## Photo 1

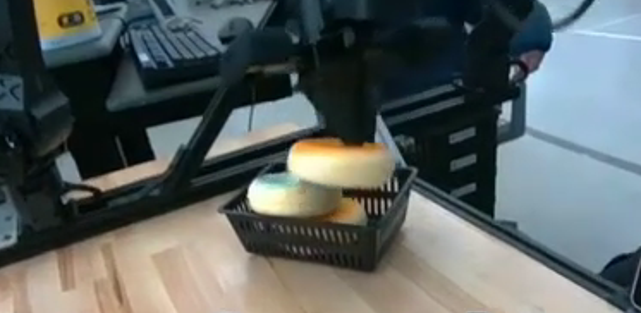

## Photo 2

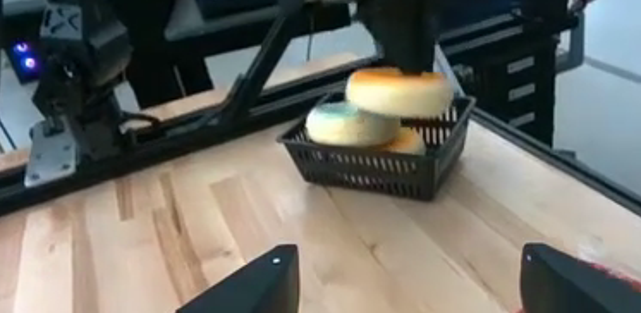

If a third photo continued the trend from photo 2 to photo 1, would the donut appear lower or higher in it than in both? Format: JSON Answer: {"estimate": "lower"}
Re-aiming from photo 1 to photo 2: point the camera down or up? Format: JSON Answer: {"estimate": "down"}
